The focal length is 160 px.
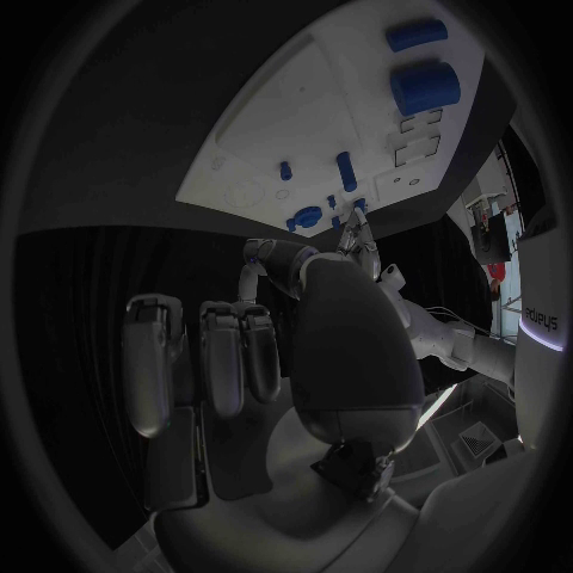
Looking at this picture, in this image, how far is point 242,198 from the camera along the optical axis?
236 millimetres

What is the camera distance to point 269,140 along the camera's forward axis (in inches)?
5.16

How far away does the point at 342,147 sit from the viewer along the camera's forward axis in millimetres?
151

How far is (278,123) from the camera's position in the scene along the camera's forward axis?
11.5 centimetres

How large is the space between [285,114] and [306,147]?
1.85 inches

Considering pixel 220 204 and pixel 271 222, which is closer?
pixel 220 204

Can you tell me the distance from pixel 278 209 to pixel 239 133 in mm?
182

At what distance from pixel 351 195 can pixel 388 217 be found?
0.899 feet

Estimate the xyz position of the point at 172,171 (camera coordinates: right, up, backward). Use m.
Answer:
(-0.135, 0.113, -0.149)

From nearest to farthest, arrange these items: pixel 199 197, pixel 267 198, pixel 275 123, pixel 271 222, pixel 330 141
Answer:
pixel 275 123 → pixel 330 141 → pixel 199 197 → pixel 267 198 → pixel 271 222

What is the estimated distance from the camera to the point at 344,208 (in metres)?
0.332

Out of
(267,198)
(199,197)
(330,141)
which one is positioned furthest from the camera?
(267,198)

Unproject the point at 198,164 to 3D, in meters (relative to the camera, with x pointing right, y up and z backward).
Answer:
(-0.096, 0.112, -0.148)

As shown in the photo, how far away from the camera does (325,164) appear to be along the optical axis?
0.176m

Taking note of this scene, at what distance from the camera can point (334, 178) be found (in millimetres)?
227

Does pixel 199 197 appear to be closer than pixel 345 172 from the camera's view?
No

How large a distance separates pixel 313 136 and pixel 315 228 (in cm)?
30.3

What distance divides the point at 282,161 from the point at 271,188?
0.221 feet

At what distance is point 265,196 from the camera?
0.246 meters

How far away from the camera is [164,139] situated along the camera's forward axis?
0.354 feet

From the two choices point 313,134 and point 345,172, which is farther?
point 345,172

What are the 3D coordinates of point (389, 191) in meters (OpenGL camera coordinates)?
(0.223, 0.159, -0.268)

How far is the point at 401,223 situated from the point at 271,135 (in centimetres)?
61.9
